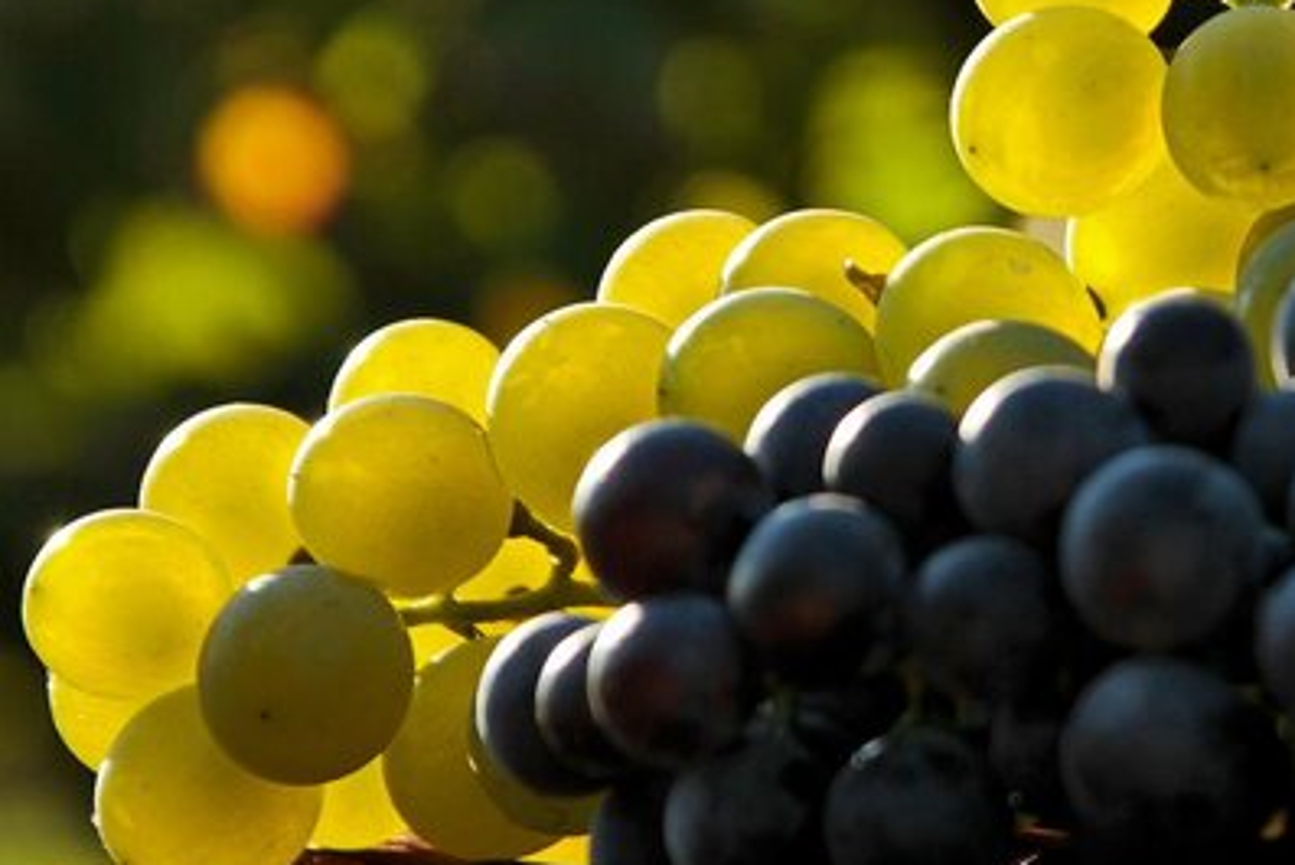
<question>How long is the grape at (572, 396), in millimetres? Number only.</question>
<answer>19</answer>
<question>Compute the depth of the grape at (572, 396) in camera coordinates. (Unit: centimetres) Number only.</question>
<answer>41.1</answer>
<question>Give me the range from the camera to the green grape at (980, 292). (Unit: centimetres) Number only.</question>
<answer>40.1</answer>
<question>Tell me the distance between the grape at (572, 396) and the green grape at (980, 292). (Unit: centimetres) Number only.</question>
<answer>3.8</answer>
